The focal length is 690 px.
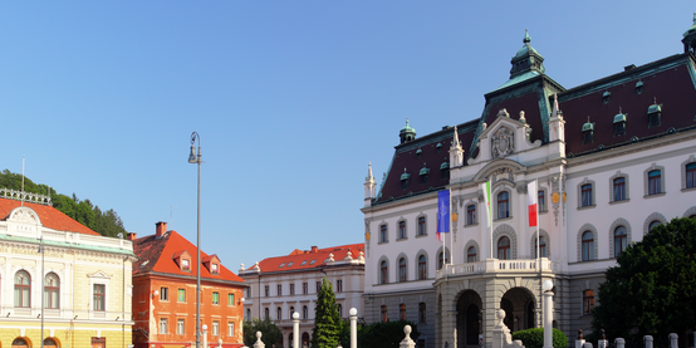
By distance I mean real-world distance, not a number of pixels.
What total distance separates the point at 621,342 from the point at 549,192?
64.8 feet

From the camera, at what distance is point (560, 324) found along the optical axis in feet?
167

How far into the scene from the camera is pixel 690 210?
153 feet

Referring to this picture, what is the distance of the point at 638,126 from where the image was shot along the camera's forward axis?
5051 cm

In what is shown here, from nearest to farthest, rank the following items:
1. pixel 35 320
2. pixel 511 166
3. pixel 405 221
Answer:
pixel 35 320, pixel 511 166, pixel 405 221

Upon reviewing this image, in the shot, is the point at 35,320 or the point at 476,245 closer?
the point at 35,320

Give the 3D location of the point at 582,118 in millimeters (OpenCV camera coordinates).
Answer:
(17688, -4122, 54813)

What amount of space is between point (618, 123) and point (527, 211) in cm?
897

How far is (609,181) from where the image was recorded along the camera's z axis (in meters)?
50.9

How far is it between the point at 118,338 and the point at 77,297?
4.63 m

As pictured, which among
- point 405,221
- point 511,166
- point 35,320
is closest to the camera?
point 35,320

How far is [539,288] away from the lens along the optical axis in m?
49.4

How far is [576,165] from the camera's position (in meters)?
52.9

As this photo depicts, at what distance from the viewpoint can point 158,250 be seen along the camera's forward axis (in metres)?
61.1

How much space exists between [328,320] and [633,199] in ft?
88.2

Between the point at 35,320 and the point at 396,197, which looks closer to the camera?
the point at 35,320

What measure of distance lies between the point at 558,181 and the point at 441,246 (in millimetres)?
12128

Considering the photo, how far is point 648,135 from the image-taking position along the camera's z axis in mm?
49388

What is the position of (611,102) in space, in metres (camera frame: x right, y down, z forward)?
(19.32, -5.21, 53.54)

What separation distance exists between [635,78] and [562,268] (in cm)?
1478

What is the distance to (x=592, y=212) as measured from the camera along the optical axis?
169 feet

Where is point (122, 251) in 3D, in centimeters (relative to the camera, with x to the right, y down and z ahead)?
(-1723, 594, 5164)

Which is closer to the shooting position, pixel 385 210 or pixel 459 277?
pixel 459 277
